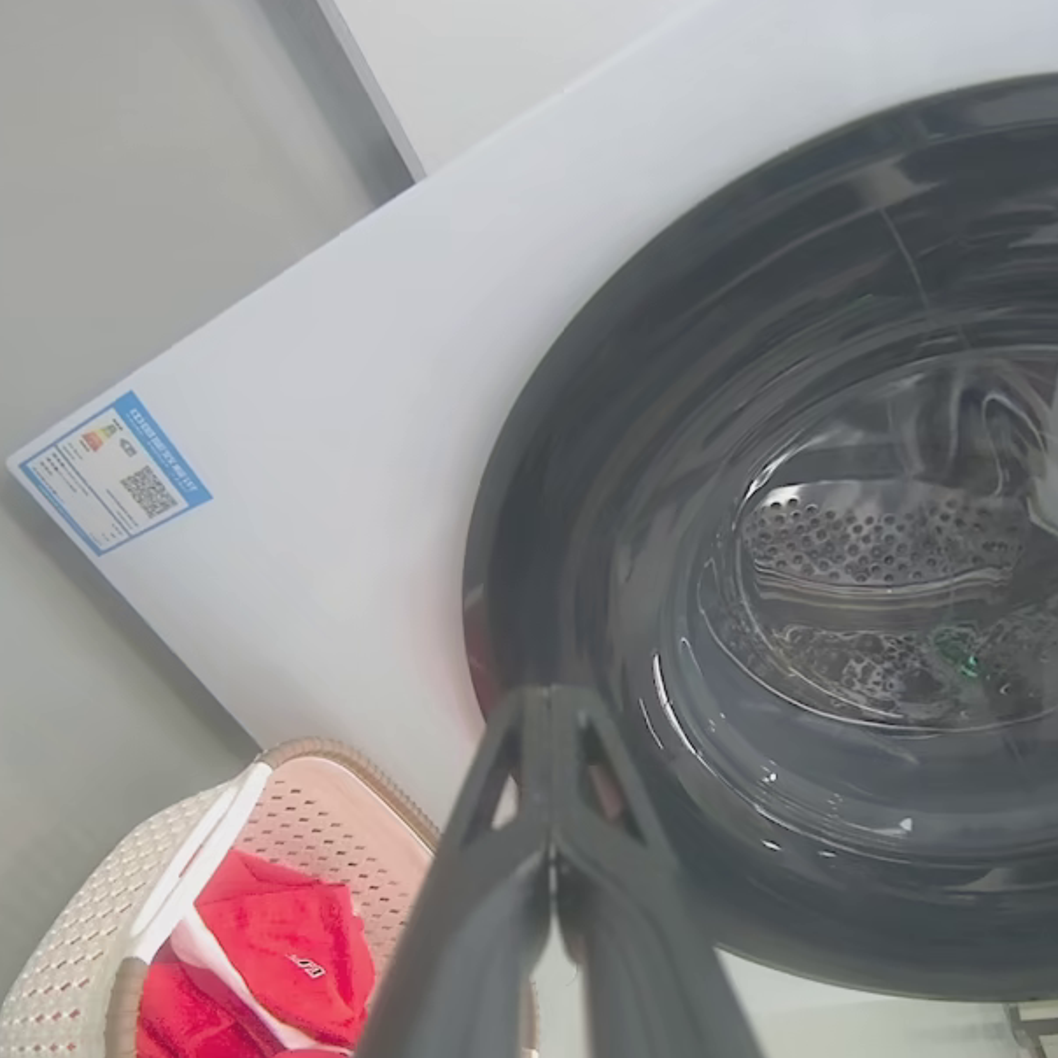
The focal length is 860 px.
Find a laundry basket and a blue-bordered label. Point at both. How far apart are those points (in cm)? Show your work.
Laundry basket: at (333, 824), depth ≈ 51.6 cm
Blue-bordered label: at (109, 473), depth ≈ 47.4 cm
Offset across the image ≈ 23.3 cm
Depth offset = 51.6 - 47.4 = 4.2 cm
Distance = √(offset across the image² + depth offset²) = √(23.3² + 4.2²) = 23.7 cm
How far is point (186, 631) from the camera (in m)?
0.533
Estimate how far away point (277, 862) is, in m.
0.545
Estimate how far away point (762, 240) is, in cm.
31.9
